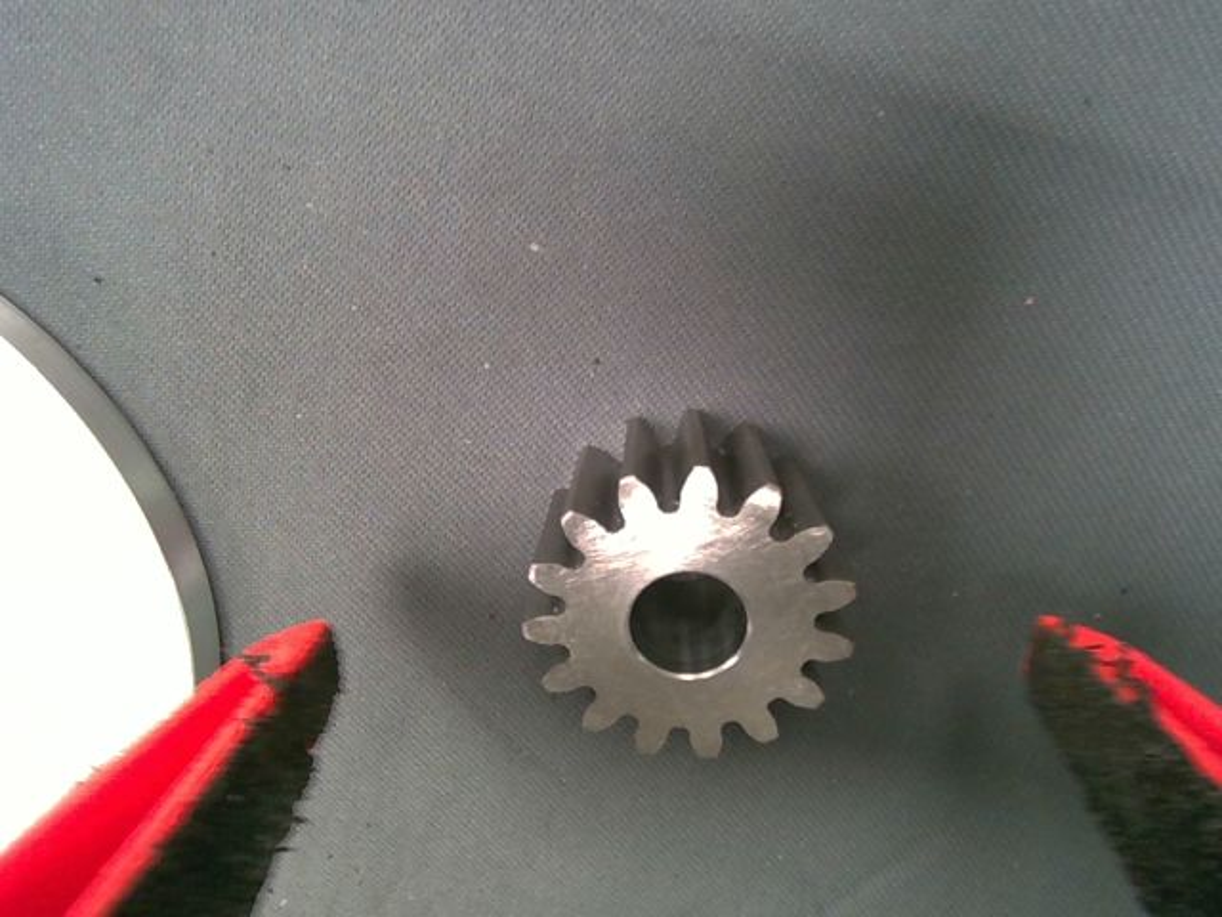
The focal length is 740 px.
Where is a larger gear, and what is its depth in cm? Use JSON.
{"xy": [676, 553], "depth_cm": 8.9}
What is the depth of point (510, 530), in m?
0.113
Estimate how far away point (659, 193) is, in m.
0.097
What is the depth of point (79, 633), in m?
0.113
